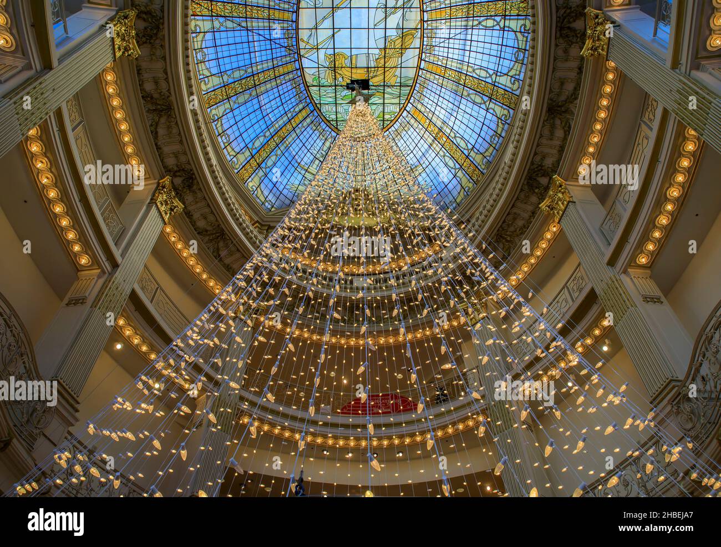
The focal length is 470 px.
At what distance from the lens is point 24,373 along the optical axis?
26.3 ft

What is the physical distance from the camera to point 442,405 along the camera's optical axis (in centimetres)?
1570

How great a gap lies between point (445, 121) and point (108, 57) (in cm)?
1392

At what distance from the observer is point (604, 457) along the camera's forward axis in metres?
10.7

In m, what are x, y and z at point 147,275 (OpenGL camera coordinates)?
(-6.22, -0.06, -13.86)

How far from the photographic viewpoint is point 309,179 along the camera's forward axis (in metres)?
22.9

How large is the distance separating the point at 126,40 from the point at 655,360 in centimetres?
1392

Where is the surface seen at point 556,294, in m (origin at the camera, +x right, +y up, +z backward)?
(5.86, -0.62, -14.20)

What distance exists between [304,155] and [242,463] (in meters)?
14.2

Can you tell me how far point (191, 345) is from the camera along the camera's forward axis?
13688 millimetres

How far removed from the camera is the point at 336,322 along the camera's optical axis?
18672 mm

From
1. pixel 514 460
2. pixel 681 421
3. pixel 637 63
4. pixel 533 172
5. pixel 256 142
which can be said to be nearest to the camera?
pixel 681 421

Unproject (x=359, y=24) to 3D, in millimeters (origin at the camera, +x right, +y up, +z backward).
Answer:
(-58, 10502, -19984)

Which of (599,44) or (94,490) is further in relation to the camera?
(599,44)

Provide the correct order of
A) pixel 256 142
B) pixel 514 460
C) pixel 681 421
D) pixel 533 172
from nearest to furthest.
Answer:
1. pixel 681 421
2. pixel 514 460
3. pixel 533 172
4. pixel 256 142

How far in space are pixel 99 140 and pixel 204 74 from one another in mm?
5855

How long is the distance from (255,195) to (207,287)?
19.9 feet

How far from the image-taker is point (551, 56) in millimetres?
13445

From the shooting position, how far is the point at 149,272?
1402 centimetres

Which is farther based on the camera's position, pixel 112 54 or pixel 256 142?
pixel 256 142

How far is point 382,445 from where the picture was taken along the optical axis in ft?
50.9

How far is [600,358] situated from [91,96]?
47.8 feet

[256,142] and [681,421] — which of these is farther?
[256,142]
